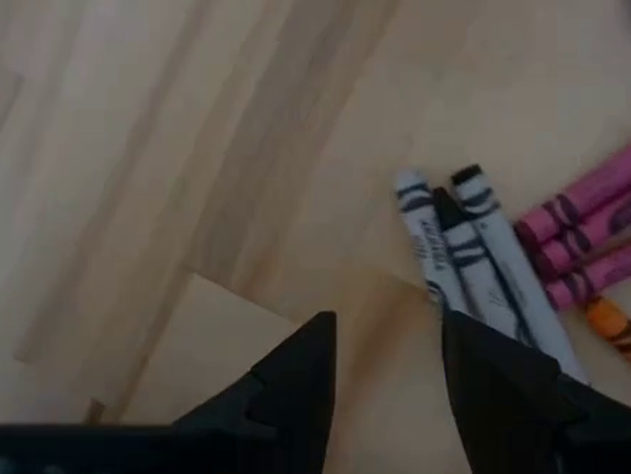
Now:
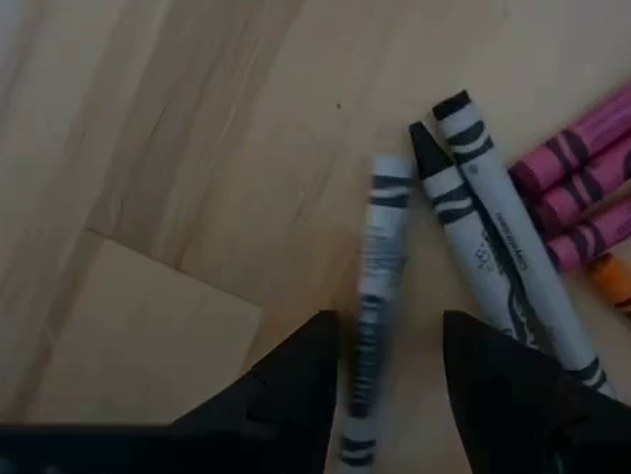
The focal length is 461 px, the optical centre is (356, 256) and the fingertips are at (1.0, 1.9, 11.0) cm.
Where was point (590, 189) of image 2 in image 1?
[581, 243]
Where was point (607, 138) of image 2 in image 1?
[594, 202]
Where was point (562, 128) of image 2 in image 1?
[556, 193]
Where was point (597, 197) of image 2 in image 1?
[587, 250]
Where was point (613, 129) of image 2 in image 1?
[598, 195]
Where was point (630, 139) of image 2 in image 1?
[613, 203]
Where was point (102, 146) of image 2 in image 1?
[197, 202]
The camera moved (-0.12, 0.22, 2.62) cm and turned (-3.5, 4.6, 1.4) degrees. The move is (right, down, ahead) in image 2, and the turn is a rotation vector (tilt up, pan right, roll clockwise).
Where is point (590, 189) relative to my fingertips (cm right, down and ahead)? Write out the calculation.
Match in image 1: (581, 243)
Lens distortion: small
Corrected for the turn = (581, 243) rotated by (3.5, -4.6, -1.4) degrees = (537, 211)
Shift in x = 537 - 590 = -53 px
Pixels from centre = 537 - 356 = 181 px
Depth = (focal length * move right - pixels from centre * move ahead) / shift = (461 * (-0.12) - 181 * 2.62) / (-53) = (-55.32 - 474.22) / (-53) = -529.54 / (-53) = 10.0 cm
Right of the camera = (x - centre x) * depth / focal length = (590 - 356) * 10.0 / 461 = 5.1 cm
Down from the camera = (y - centre y) * depth / focal length = (189 - 256) * 10.0 / 461 = -1.5 cm
From the fingertips = (right, down, depth) - fingertips = (5.1, -1.5, 10.0) - (1.0, 1.9, 11.0) = (4.1, -3.4, -1.0) cm
Between the fingers? no
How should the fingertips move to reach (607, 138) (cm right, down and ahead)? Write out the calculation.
Match in image 1: (594, 202)
Lens distortion: small
Corrected for the turn = (594, 202) rotated by (3.5, -4.6, -1.4) degrees = (549, 171)
Shift in x = 549 - 607 = -58 px
Pixels from centre = 549 - 356 = 193 px
Depth = (focal length * move right - pixels from centre * move ahead) / shift = (461 * (-0.12) - 193 * 2.62) / (-58) = (-55.32 - 505.66) / (-58) = -560.98 / (-58) = 9.7 cm
Right of the camera = (x - centre x) * depth / focal length = (607 - 356) * 9.7 / 461 = 5.3 cm
Down from the camera = (y - centre y) * depth / focal length = (138 - 256) * 9.7 / 461 = -2.5 cm
From the fingertips = (right, down, depth) - fingertips = (5.3, -2.5, 9.7) - (1.0, 1.9, 11.0) = (4.3, -4.4, -1.3) cm
Between the fingers? no
